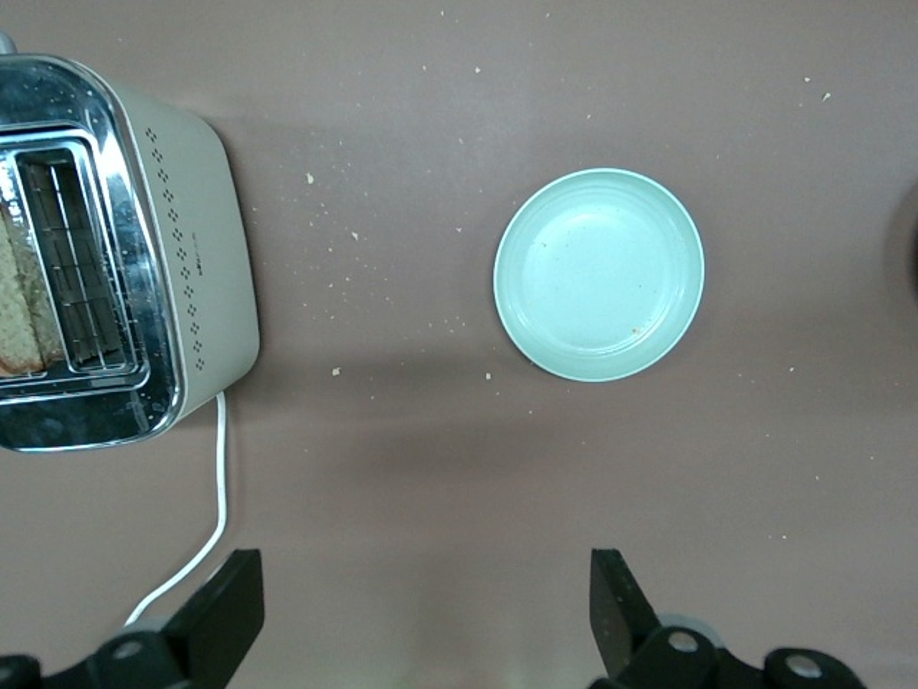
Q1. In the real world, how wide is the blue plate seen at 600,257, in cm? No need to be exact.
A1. My estimate is 20 cm.

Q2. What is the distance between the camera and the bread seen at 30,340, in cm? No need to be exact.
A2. The camera is 35 cm from the bread seen at 30,340.

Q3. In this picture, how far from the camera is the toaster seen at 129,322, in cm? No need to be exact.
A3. Its depth is about 36 cm.

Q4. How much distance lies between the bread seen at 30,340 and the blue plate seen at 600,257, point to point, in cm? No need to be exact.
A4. ~45 cm

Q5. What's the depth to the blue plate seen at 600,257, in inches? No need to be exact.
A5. Its depth is about 21 in.

